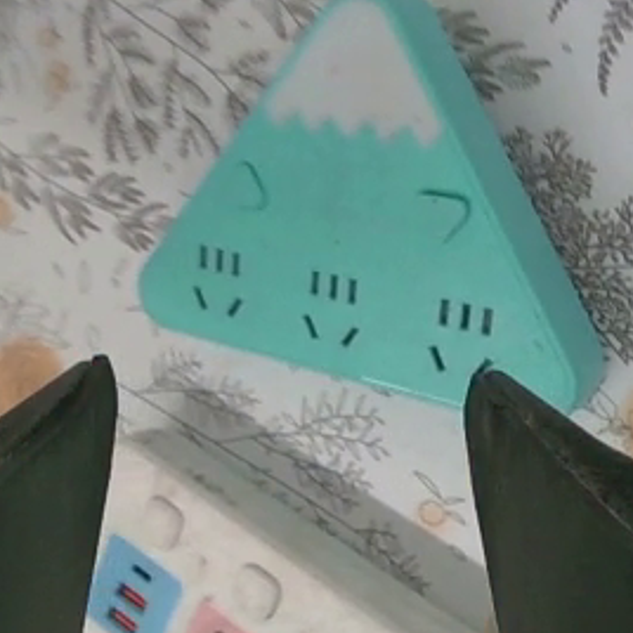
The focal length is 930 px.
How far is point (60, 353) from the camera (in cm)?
38.0
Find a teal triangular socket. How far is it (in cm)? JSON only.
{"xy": [360, 242], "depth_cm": 27.3}
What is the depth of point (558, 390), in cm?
25.1
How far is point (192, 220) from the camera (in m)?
0.30
